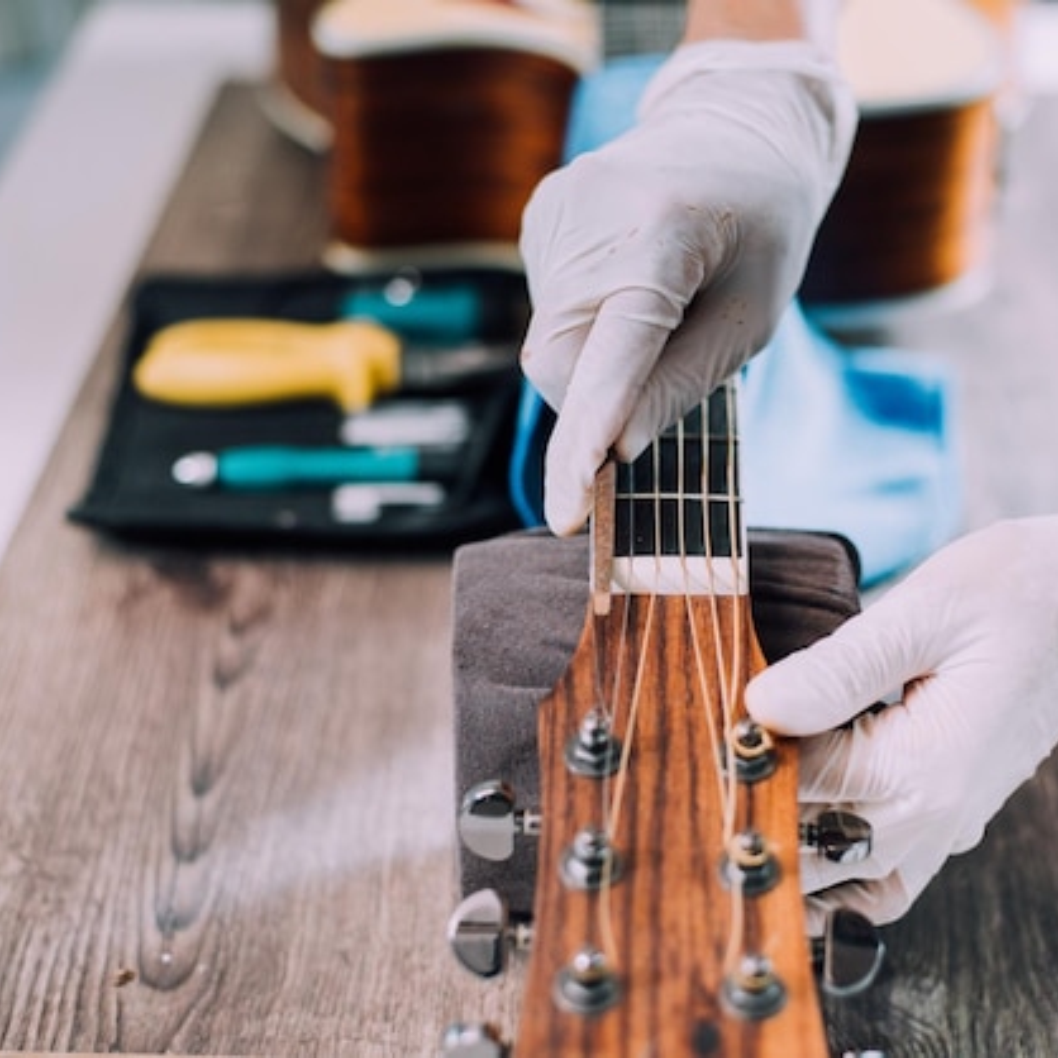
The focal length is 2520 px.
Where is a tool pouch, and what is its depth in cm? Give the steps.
Pixel: (307, 421)
Endpoints: (99, 451), (515, 406)
Size in pixels = √((515 - 99)² + (451 - 406)²) = 418 px
Physical size ≈ 16.3 cm
Depth = focal length · physical size / size in pixels = 2520 · 16.3 / 418 = 98.3 cm
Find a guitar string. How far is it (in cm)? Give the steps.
Pixel: (725, 669)
Endpoints: (709, 406), (730, 968)
Size in pixels = √((730 - 709)² + (968 - 406)²) = 562 px
Physical size ≈ 16.4 cm
Depth = focal length · physical size / size in pixels = 2520 · 16.4 / 562 = 73.5 cm
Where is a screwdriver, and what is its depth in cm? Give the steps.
Pixel: (304, 360)
Endpoints: (137, 360), (517, 360)
Size in pixels = 517 - 137 = 380 px
Physical size ≈ 15.3 cm
Depth = focal length · physical size / size in pixels = 2520 · 15.3 / 380 = 101.5 cm
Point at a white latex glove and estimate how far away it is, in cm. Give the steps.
Pixel: (674, 249)
Endpoints: (547, 517), (801, 41)
Size in pixels = √((801 - 547)² + (517 - 41)²) = 540 px
Physical size ≈ 18.2 cm
Depth = focal length · physical size / size in pixels = 2520 · 18.2 / 540 = 84.9 cm
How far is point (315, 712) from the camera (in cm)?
90.8
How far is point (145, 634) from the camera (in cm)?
93.9
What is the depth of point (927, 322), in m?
1.106
